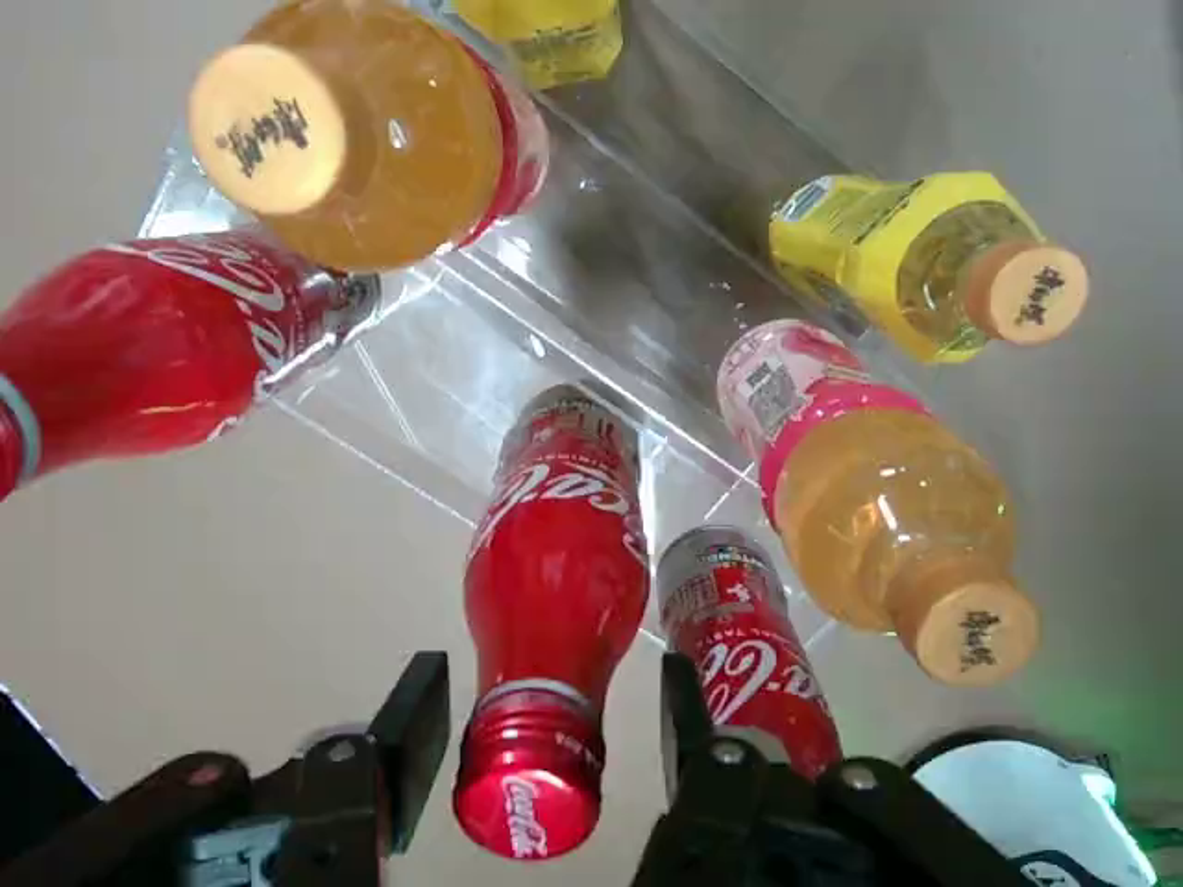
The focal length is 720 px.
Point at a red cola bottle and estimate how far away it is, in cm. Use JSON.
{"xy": [557, 581], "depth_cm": 16.9}
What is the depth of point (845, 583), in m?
0.203
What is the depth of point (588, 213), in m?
0.413
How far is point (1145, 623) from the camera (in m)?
0.507
